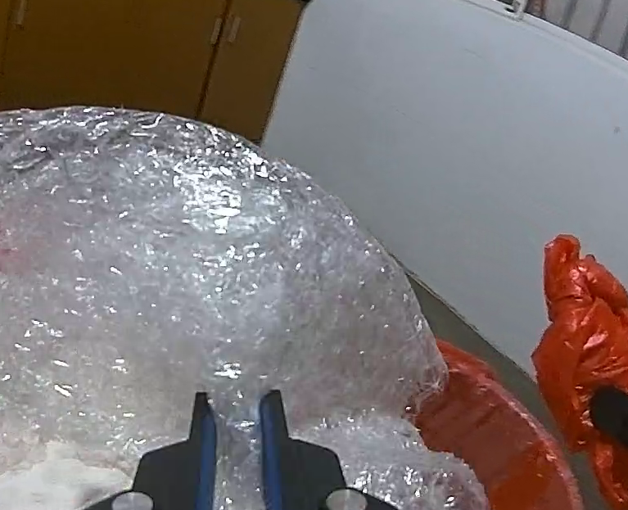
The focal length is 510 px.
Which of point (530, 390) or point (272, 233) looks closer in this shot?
point (272, 233)

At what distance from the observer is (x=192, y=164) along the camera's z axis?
0.136 meters

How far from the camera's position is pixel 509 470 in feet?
1.392

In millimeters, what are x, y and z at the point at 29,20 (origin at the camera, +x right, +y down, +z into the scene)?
(-858, -762, 1275)

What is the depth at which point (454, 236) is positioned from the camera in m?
1.652

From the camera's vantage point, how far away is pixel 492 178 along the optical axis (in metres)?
1.533

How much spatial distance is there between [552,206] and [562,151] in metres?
0.170

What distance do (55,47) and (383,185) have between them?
1.245 meters

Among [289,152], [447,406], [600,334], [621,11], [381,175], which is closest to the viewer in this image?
[600,334]

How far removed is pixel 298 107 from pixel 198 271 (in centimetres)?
205.4

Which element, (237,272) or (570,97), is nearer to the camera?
(237,272)

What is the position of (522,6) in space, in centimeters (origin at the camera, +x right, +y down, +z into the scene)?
(71.8, -82.2, 142.5)

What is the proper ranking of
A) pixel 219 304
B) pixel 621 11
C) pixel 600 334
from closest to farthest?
pixel 219 304 < pixel 600 334 < pixel 621 11

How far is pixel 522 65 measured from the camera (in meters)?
1.405

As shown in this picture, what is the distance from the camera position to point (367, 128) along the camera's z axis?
1.852m

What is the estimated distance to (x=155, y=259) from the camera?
120 millimetres

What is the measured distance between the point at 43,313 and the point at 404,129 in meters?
1.737

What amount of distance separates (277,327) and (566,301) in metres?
0.147

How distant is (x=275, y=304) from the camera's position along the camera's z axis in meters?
0.119

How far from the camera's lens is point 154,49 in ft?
5.400

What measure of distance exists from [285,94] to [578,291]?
2.053 meters

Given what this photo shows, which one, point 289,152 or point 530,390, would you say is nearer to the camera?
point 530,390

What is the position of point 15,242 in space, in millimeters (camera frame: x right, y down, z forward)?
(-79, -4, 118)
